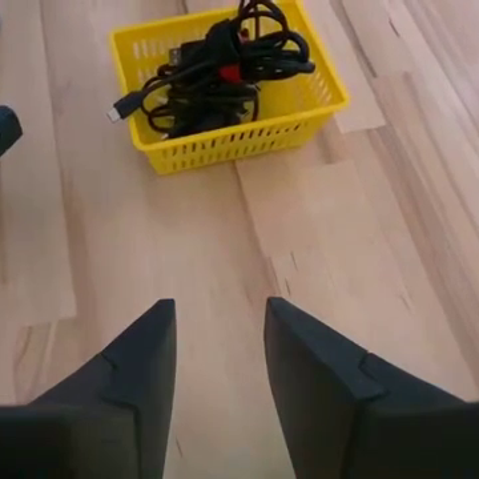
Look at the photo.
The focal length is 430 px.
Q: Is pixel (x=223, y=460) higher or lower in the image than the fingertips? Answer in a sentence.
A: In the image, pixel (x=223, y=460) appears lower than the fingertips.
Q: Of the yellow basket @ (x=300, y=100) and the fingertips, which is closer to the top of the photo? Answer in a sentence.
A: The yellow basket @ (x=300, y=100) is nearer the top of the photo than the fingertips.
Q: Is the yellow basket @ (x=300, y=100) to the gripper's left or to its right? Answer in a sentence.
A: In this image, the yellow basket @ (x=300, y=100) sits on the gripper's right.
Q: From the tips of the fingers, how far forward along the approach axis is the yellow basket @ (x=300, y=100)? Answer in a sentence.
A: Only counting the approach direction, the yellow basket @ (x=300, y=100) is forward of the fingertip plane by 263 millimeters.
